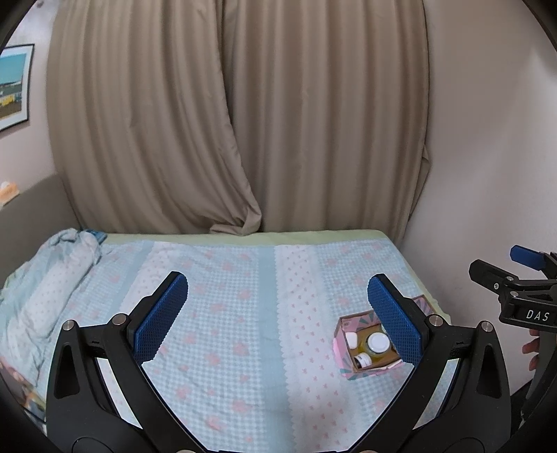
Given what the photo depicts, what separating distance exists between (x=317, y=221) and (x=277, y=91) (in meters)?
0.673

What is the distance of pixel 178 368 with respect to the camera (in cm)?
45.3

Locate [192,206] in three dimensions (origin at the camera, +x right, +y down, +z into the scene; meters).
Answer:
(-0.413, -0.050, 0.980)

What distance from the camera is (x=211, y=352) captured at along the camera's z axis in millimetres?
520

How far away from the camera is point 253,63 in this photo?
762 mm

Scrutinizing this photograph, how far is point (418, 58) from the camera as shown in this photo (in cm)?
62.7

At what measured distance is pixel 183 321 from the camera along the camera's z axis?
60.1cm

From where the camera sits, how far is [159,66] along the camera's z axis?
2.268 ft

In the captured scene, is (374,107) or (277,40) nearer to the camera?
(277,40)

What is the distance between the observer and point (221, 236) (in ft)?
3.425

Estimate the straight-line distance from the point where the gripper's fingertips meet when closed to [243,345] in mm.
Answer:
559

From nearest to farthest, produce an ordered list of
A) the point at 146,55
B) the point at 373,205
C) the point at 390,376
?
the point at 390,376, the point at 146,55, the point at 373,205

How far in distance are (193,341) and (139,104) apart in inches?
41.44

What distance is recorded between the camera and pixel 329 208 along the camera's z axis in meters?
1.115

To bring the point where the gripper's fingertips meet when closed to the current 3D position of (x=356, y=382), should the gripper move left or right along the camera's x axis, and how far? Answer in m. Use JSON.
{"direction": "right", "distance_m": 0.220}

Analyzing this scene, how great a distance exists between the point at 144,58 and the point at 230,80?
48.9 centimetres

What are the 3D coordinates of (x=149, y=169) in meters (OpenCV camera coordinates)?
(-0.645, -0.238, 0.917)

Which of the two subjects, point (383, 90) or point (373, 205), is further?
point (373, 205)

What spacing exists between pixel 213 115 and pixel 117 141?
1.818 feet

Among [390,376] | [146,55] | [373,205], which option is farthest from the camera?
[373,205]

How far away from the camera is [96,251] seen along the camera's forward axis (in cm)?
78.9

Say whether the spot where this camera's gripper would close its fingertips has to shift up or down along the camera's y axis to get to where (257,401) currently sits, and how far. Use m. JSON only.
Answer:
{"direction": "down", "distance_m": 0.445}

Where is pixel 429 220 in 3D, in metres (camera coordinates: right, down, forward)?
(0.786, 0.018, 0.921)

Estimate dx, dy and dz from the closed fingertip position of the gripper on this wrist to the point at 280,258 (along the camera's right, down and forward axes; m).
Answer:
(0.009, 0.142, 0.773)

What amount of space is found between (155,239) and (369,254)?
3.474ft

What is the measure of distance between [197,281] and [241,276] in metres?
0.175

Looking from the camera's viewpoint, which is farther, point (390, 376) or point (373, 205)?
point (373, 205)
